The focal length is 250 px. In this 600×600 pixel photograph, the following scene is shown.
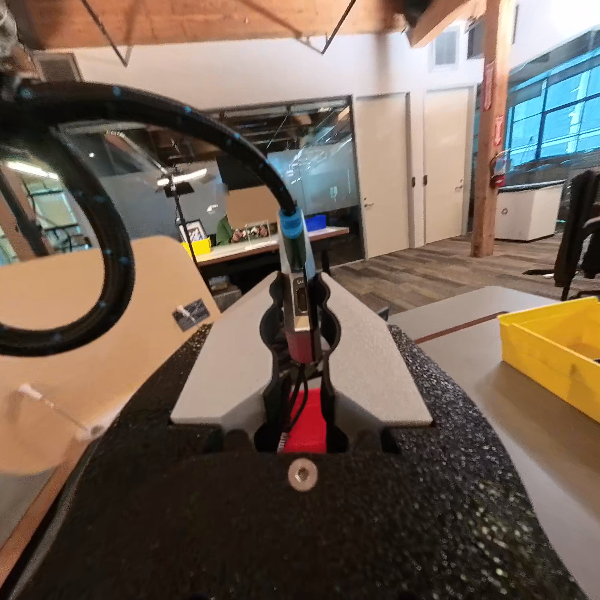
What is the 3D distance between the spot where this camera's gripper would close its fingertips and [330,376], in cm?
8.7

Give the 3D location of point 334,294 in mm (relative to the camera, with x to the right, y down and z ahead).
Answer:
(15, -2, 112)

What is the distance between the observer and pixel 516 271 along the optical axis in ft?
9.17

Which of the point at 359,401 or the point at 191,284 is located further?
the point at 191,284

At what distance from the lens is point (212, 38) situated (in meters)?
2.94

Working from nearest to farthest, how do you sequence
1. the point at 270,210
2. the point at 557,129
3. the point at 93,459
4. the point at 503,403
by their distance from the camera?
the point at 93,459, the point at 503,403, the point at 270,210, the point at 557,129

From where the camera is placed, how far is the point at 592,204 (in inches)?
57.95

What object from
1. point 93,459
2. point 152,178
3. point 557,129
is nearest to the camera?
point 93,459

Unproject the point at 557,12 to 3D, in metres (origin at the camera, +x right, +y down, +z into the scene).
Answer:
(3.206, -3.579, 3.132)

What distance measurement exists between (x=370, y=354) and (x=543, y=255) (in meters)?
4.29

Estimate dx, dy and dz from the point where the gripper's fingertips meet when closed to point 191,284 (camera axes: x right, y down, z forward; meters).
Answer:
(-0.213, -0.014, 0.339)

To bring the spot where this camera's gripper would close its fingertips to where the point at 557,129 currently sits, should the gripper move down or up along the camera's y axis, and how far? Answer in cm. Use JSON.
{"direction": "up", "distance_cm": 271.1}

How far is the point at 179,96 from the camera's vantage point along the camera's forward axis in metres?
3.07

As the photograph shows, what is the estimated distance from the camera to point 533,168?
4.25 m

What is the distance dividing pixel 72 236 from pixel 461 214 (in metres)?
6.27

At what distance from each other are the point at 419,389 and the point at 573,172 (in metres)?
5.87

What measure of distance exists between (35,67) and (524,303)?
181.35 inches

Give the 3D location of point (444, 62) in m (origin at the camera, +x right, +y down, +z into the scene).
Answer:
(2.183, -3.587, 3.795)

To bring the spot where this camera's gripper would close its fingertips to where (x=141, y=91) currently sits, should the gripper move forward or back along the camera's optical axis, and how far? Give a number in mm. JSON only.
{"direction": "back", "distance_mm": 89}

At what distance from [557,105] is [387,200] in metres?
2.94

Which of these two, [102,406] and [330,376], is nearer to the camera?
[330,376]

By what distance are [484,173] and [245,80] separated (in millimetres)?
3227

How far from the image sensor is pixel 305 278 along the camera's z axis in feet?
0.42

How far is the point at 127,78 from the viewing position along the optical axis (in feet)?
9.47

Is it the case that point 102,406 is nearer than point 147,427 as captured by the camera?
No

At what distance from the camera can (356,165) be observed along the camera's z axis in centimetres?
395.5

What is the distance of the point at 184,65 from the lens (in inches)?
118.03
